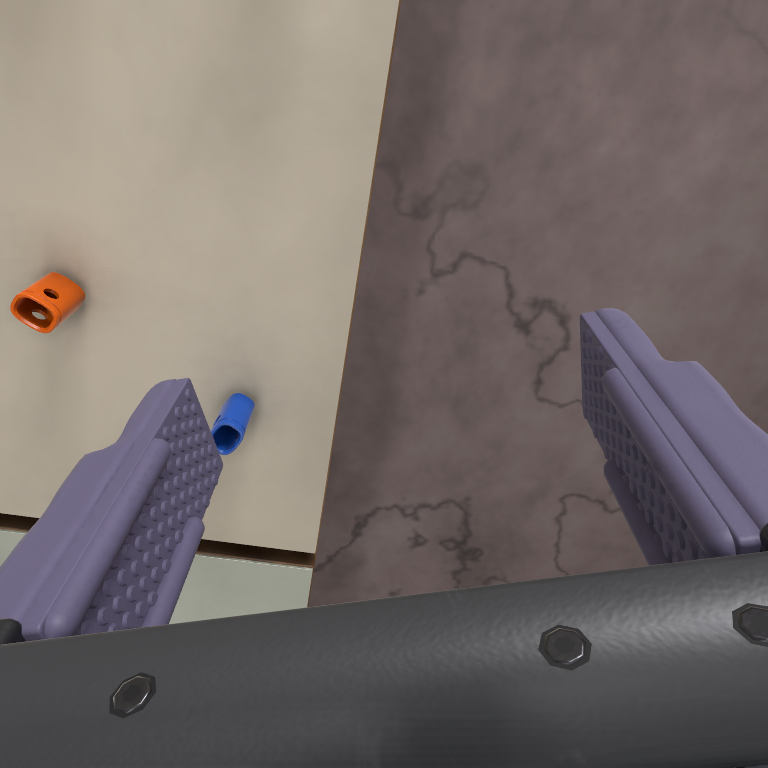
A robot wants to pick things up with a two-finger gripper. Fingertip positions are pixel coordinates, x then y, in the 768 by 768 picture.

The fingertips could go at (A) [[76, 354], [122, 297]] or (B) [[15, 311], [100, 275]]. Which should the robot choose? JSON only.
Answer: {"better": "B", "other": "slips"}

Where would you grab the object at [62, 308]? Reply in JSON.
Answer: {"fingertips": [[25, 252], [92, 332]]}

